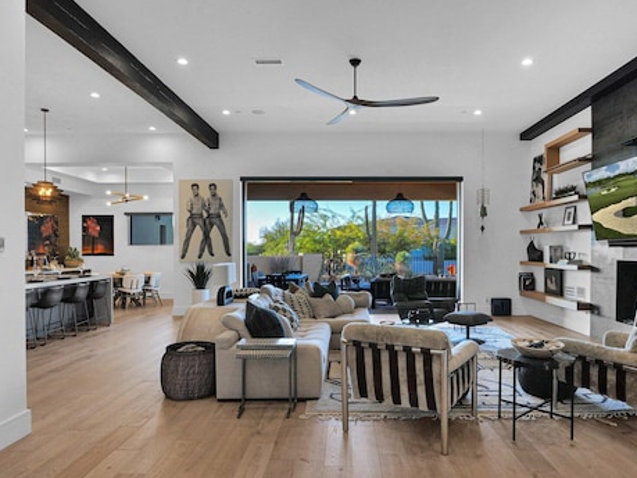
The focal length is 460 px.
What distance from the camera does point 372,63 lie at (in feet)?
17.7

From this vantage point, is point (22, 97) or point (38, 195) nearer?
point (22, 97)

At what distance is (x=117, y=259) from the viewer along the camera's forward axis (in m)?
13.0

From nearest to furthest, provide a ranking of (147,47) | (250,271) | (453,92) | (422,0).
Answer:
1. (422,0)
2. (147,47)
3. (453,92)
4. (250,271)

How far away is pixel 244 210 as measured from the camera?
8997 mm

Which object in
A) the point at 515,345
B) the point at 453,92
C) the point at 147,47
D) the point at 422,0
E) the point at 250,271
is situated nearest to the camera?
the point at 515,345

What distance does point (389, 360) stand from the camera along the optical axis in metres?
2.99

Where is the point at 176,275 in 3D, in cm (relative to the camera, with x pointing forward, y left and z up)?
(880, 266, -70)

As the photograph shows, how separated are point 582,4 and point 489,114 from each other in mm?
3425

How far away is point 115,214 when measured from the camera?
13.0 metres

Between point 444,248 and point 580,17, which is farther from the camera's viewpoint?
point 444,248

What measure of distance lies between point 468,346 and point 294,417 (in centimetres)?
140

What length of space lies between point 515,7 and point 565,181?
4.19 meters

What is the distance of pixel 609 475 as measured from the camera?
2.45 meters

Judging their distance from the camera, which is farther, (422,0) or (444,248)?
(444,248)

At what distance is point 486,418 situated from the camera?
3329 mm

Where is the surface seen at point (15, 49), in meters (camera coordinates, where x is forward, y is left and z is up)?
(3.18, 2.00, 1.25)

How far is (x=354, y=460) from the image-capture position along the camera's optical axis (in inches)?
107

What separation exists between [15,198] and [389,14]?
341 cm

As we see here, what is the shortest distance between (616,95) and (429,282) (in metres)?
4.42

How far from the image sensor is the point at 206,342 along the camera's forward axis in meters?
4.20

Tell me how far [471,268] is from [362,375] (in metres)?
6.10

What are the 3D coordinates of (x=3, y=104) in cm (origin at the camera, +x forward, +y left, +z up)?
(306, 200, 85)
